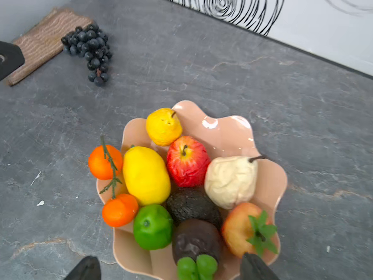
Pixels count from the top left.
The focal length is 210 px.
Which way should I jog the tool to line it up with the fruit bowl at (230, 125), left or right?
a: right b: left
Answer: a
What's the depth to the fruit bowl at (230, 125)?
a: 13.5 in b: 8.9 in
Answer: a
